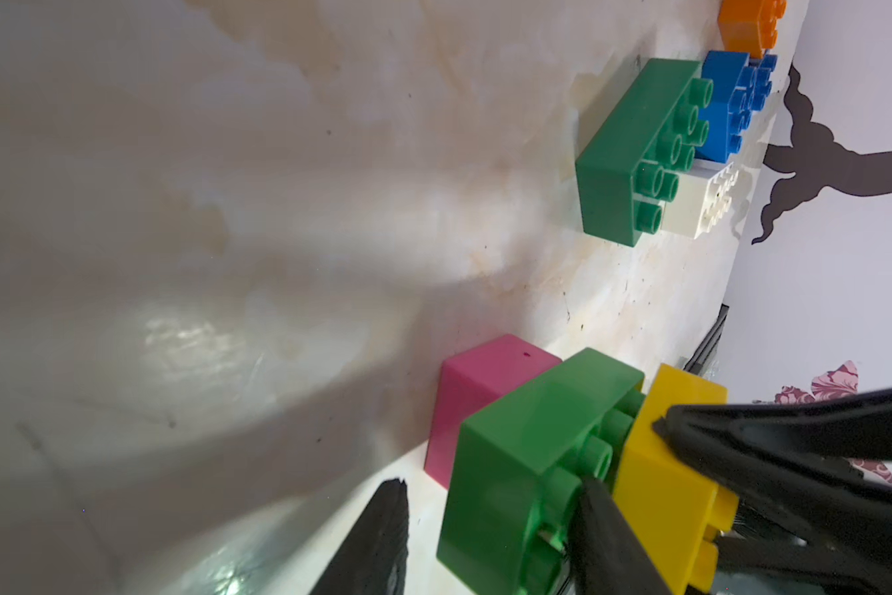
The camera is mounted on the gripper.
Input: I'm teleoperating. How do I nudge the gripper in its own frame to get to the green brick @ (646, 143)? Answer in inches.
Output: Right by 2.0 inches, then up by 2.1 inches, then forward by 2.9 inches
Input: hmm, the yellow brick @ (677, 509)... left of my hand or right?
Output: Right
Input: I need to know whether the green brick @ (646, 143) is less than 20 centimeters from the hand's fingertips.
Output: Yes
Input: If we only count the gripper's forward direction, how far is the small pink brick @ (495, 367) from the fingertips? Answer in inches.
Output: 1.0 inches
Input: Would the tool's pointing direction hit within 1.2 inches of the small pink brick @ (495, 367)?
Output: Yes
